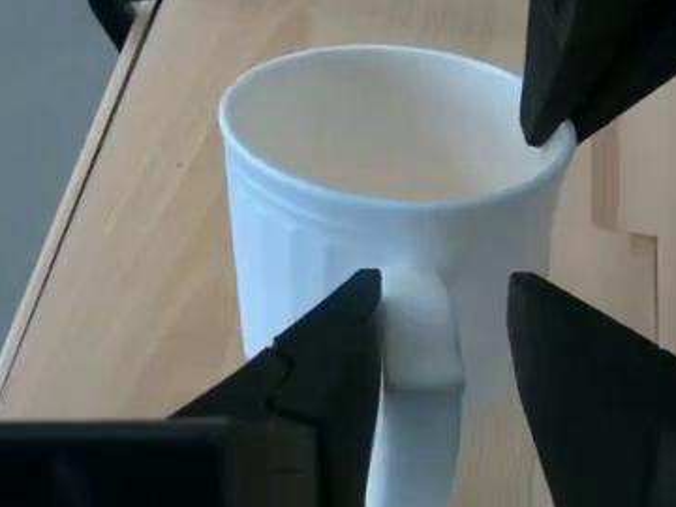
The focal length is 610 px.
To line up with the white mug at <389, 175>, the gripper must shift left.
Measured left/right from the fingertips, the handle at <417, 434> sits 0.6 centimeters left.
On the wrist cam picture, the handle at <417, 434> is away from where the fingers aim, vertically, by 1.9 centimeters down.
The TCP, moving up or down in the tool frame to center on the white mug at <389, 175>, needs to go 0.4 centimeters up.
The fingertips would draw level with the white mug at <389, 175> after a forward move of 5.5 centimeters.
